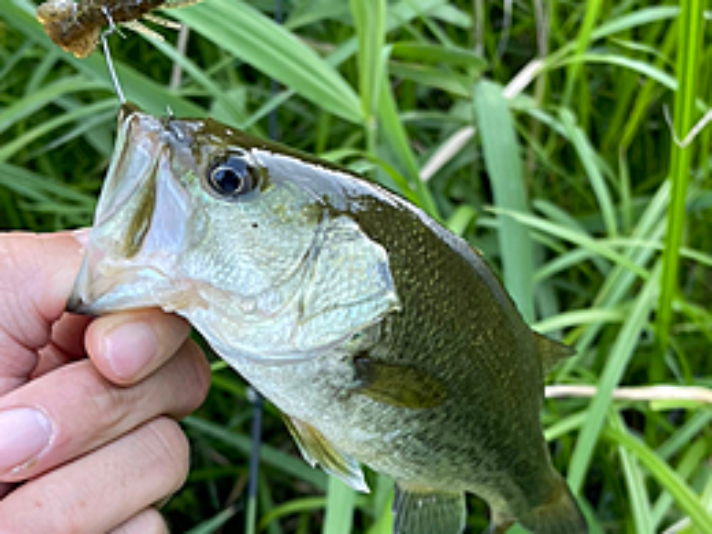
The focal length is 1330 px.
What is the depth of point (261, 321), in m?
0.378
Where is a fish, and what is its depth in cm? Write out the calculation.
Position in the image: (338, 324)
Edges: (119, 143), (584, 521)
Size in pixels = √((584 - 119)² + (521 - 143)²) = 599 px
Physical size ≈ 17.4 cm
Distance = focal length · physical size / size in pixels = 1330 · 17.4 / 599 = 38.6 cm
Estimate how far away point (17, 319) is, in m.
0.494
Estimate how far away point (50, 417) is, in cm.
46.0
